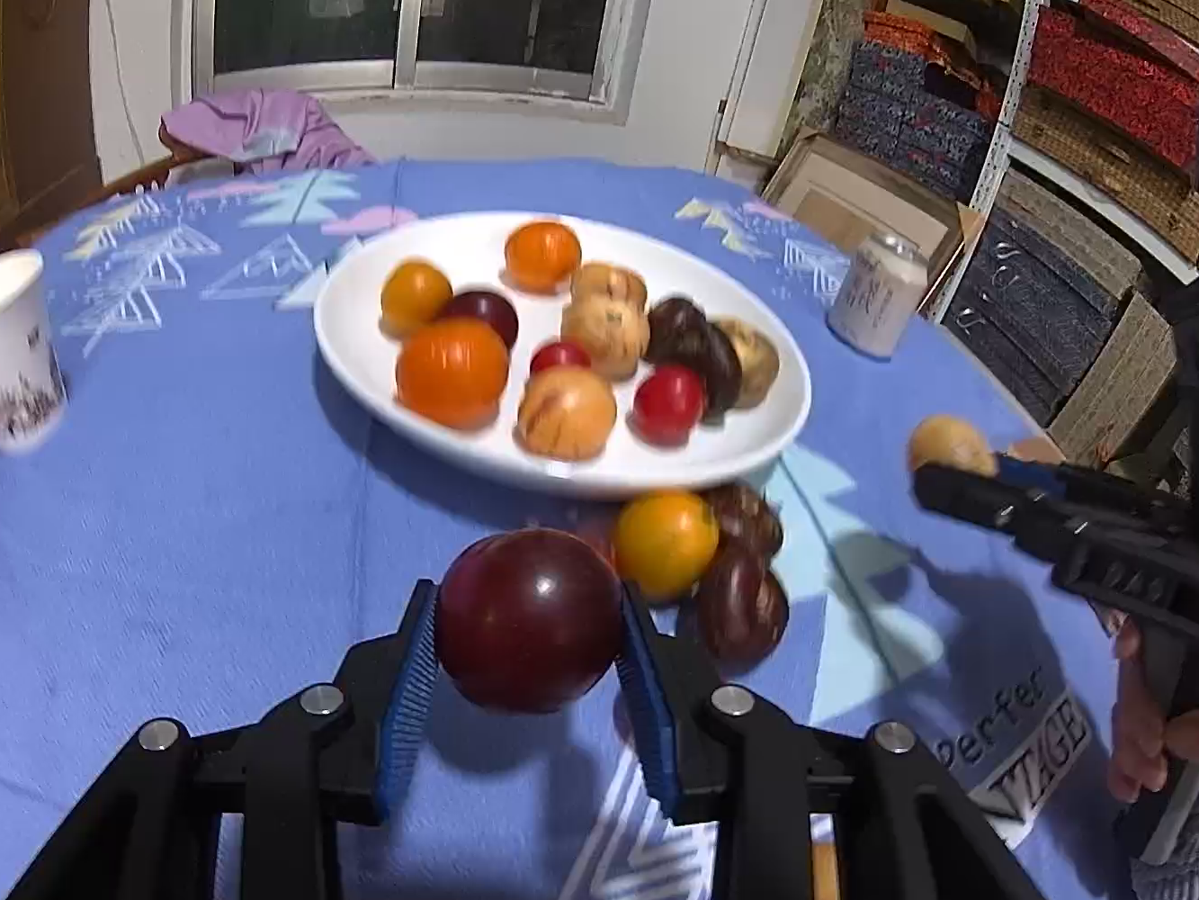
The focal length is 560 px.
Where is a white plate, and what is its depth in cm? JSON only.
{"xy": [466, 247], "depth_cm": 34.0}
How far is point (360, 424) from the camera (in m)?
0.239
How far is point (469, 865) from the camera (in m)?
0.122
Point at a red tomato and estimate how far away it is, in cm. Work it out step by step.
Pixel: (670, 400)
Edge pixels: (649, 443), (687, 368)
Span in the image = sqrt((687 - 649)^2 + (443 - 368)^2) = 84 px
Actual span: about 3.6 cm
Depth = focal length * actual span / span in the image = 560 * 3.6 / 84 = 24.0 cm
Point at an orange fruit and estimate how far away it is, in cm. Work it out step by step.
Pixel: (451, 372)
Edge pixels: (399, 354), (505, 386)
Span in the image = sqrt((505 - 399)^2 + (386 - 354)^2) = 111 px
Actual span: about 4.4 cm
Depth = focal length * actual span / span in the image = 560 * 4.4 / 111 = 22.2 cm
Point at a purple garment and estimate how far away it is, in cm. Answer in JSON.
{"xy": [255, 129], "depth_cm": 82.9}
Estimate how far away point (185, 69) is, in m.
0.911
